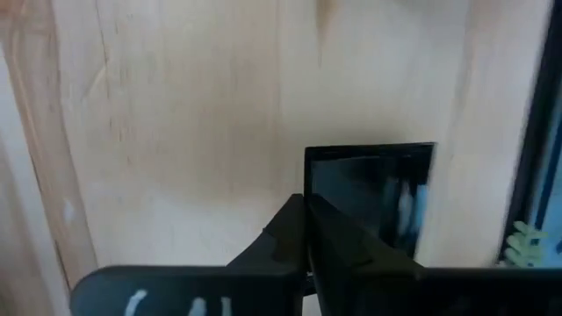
Operator: Compute the depth of the spot at pixel (x=160, y=244) in camera coordinates. (Unit: inches)
Robot: About 4.5 inches.
Operator: Taking the spot at pixel (x=381, y=115) as the reference, how far behind it is the spot at pixel (x=452, y=204) in depth? (Unit: inches)
Robot: About 1.1 inches.
Operator: 5 inches — is the spot at pixel (x=5, y=121) closer than that to the camera?
Robot: Yes.
Operator: Let me know the depth of the spot at pixel (x=88, y=68). (Unit: inches)
Robot: About 3.6 inches.
Operator: I'd like the distance from the camera to the spot at pixel (x=132, y=125). (Unit: inches)
Robot: About 3.9 inches.
Operator: Along the viewing direction, how far away is the spot at pixel (x=235, y=190)? (Unit: inches)
Robot: About 4.6 inches.
Operator: What is the direct line distance between the spot at pixel (x=5, y=121) and the spot at pixel (x=88, y=68)? (Unit: inches)
Robot: About 1.2 inches.
Operator: distance the spot at pixel (x=381, y=115) and the spot at pixel (x=160, y=244)
(Unit: inches)
Robot: About 4.3 inches.
